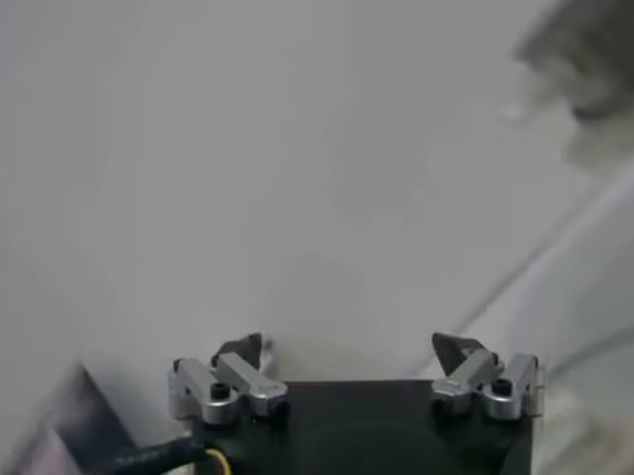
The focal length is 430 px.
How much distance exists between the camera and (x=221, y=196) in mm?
696

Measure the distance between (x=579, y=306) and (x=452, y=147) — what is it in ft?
0.916

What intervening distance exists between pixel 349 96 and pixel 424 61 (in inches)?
4.54

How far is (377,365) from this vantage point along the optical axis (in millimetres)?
676

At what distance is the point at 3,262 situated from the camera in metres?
0.816

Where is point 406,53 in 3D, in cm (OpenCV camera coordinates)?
(12.7, -26.1, 60.0)

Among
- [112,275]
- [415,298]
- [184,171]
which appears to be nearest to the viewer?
[415,298]

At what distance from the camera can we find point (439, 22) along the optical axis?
584 millimetres

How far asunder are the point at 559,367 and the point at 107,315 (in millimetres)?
728

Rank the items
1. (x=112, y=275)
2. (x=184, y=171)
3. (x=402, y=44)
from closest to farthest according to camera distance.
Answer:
(x=402, y=44) → (x=184, y=171) → (x=112, y=275)

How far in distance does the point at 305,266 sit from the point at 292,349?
143mm

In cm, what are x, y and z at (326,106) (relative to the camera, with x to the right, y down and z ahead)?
(1.4, -19.6, 63.7)

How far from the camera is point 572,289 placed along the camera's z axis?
45.7cm

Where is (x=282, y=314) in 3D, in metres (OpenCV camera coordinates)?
(-0.057, 0.127, 0.701)

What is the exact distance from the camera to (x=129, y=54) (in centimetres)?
68.9

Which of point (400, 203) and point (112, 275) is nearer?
point (400, 203)

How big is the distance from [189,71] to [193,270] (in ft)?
1.058

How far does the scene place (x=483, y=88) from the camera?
58.4 cm

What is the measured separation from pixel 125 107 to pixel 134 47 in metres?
0.096

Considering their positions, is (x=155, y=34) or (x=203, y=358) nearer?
(x=155, y=34)

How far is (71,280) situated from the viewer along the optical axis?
78.8 cm

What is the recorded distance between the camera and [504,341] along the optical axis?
502 mm

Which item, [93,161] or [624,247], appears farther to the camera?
[93,161]
